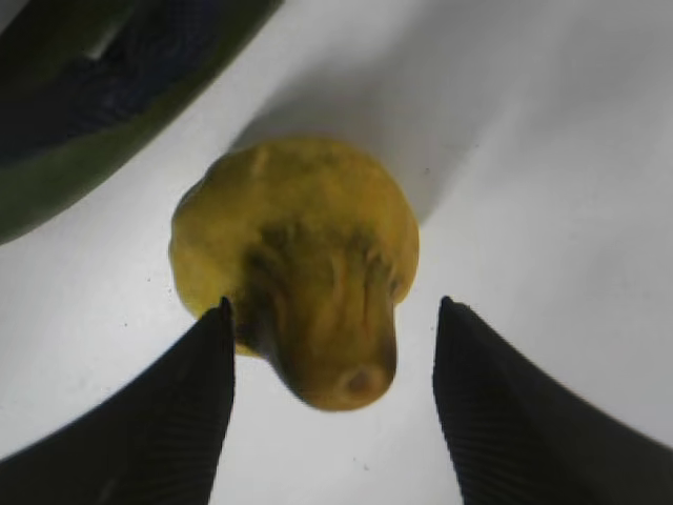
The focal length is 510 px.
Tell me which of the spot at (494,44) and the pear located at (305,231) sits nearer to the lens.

The pear located at (305,231).

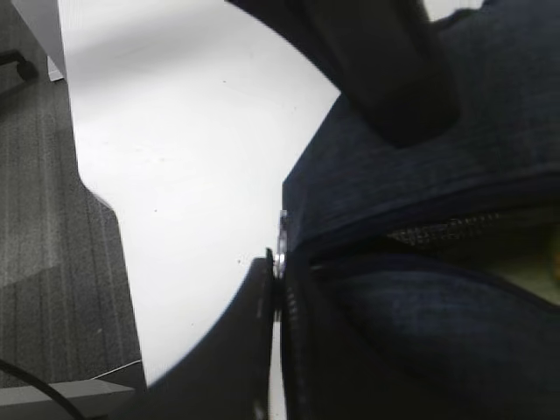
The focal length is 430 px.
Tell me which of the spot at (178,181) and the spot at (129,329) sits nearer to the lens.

The spot at (178,181).

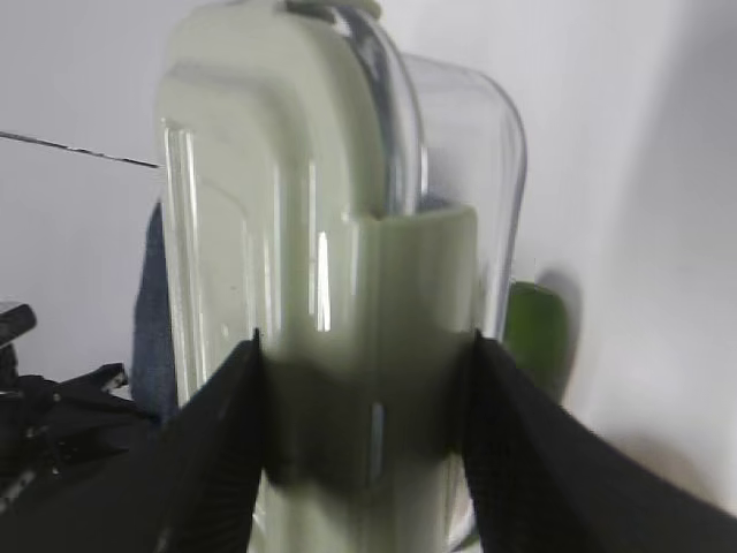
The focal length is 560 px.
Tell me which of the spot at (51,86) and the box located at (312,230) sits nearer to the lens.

The box located at (312,230).

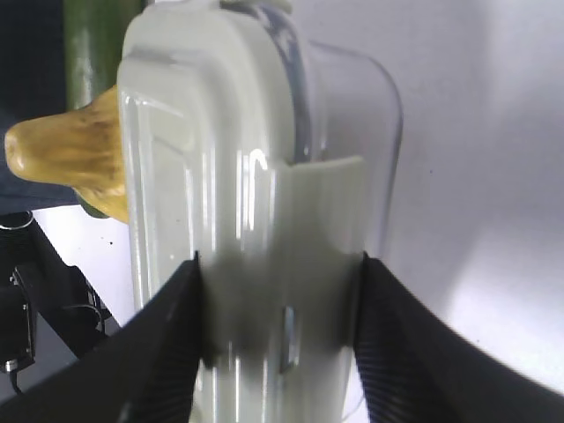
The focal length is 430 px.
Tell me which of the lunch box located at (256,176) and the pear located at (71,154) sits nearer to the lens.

The lunch box.

